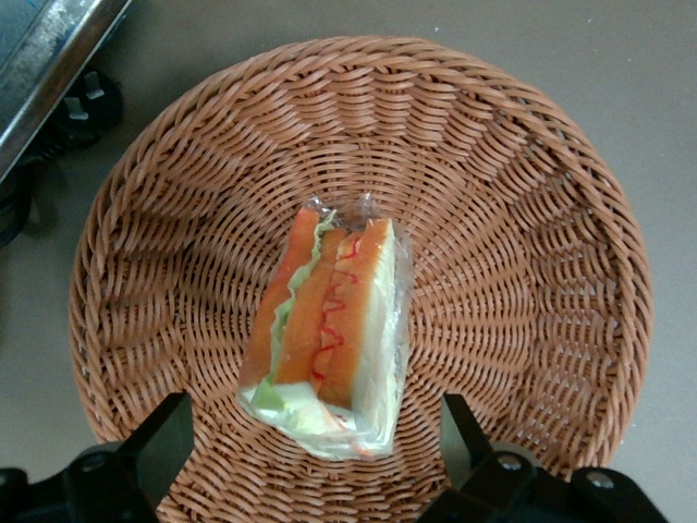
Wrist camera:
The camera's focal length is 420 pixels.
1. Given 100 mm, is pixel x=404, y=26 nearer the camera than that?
No.
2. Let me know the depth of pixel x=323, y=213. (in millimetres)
235 mm.
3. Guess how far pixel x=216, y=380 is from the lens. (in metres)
0.256 m.
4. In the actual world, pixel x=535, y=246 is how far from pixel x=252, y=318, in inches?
6.7 in.
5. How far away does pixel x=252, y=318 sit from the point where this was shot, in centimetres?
24.8 cm.
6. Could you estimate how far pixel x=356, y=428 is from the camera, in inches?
5.7 in.
